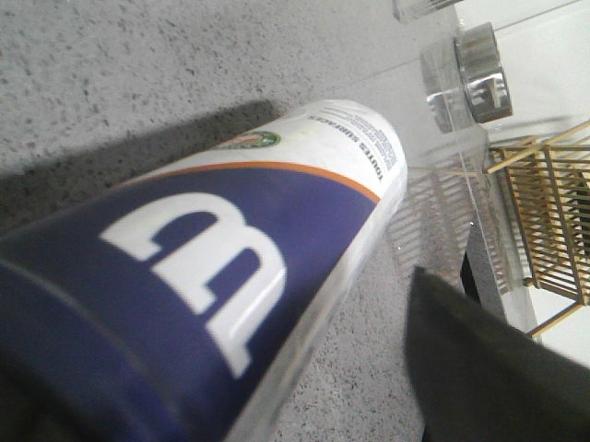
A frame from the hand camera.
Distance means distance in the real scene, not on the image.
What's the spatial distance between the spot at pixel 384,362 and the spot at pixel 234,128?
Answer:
21.6 cm
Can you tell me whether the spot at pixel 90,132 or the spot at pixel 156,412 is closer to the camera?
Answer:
the spot at pixel 156,412
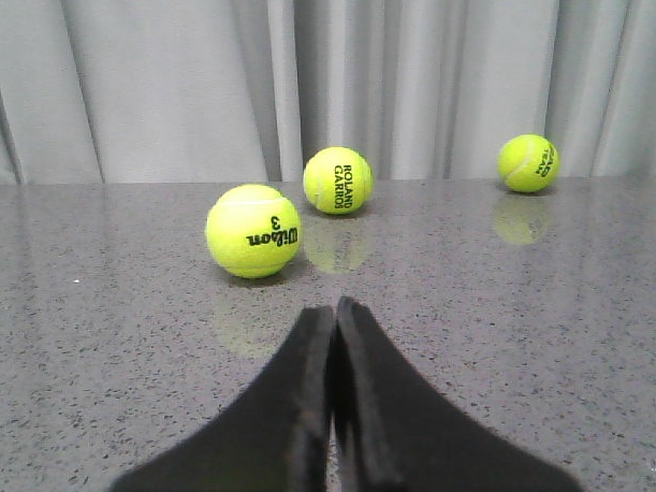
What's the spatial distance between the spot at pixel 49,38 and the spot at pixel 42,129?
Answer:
10.3 cm
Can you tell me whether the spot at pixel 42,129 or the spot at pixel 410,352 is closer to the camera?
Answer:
the spot at pixel 410,352
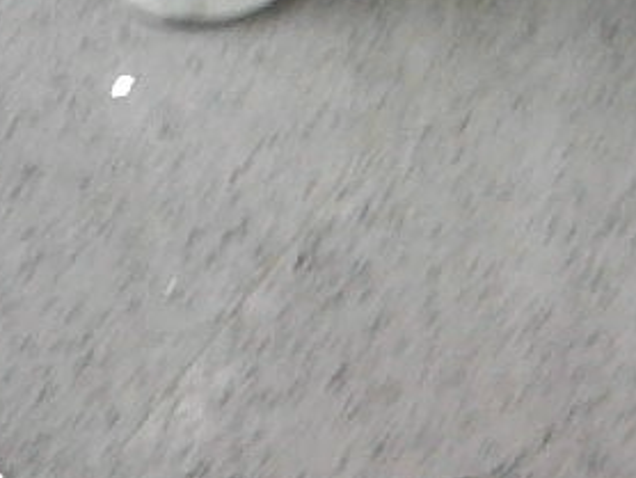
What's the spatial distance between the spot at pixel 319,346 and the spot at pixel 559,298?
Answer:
6.5 cm
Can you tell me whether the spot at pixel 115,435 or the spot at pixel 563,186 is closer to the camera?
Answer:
the spot at pixel 115,435
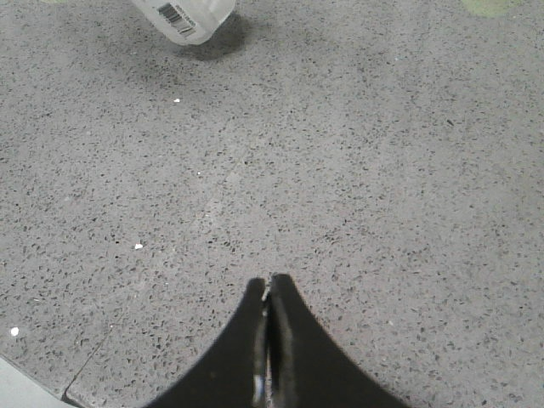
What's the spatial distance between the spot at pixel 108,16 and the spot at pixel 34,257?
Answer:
26.3 cm
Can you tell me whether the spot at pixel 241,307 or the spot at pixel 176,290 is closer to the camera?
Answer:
the spot at pixel 241,307
